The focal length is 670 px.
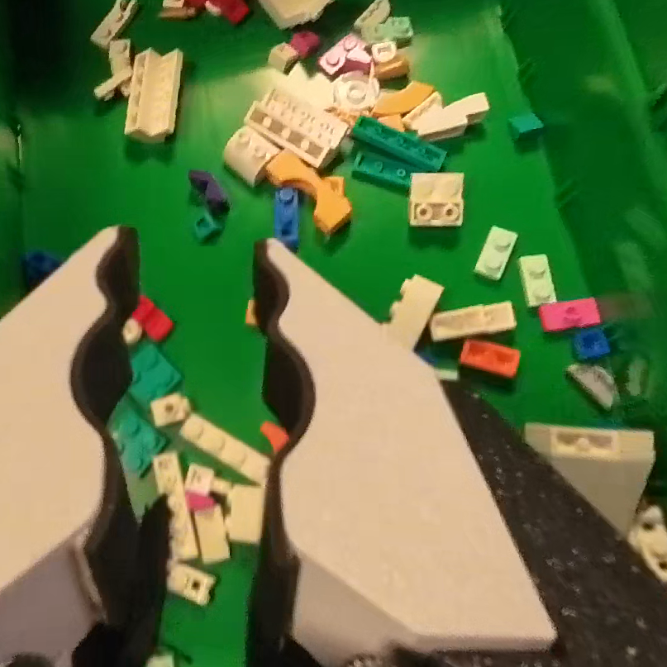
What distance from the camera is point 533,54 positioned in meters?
0.236

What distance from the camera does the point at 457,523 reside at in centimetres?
7.9

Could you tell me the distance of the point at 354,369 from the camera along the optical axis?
10.0 cm

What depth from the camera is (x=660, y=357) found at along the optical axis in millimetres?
202

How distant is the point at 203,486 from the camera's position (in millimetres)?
207

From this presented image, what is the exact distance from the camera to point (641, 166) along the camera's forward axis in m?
0.194

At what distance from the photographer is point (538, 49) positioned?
232 millimetres

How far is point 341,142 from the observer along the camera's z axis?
9.27 inches
